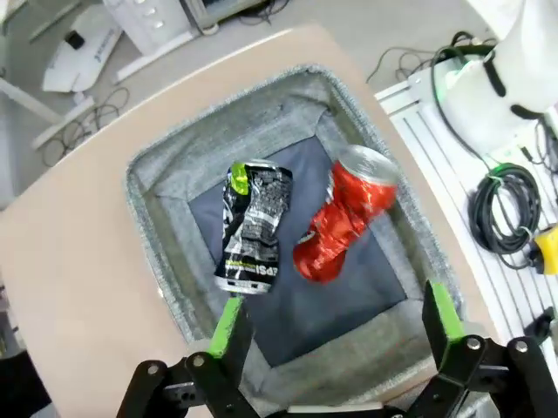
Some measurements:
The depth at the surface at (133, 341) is 33 cm.
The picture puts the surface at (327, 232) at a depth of 26 cm.
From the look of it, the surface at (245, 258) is 28 cm from the camera.
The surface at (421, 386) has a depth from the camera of 29 cm.
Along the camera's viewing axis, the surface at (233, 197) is 30 cm out.
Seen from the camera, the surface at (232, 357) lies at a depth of 11 cm.
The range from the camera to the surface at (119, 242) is 34 cm.
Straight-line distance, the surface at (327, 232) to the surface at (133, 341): 26 cm.
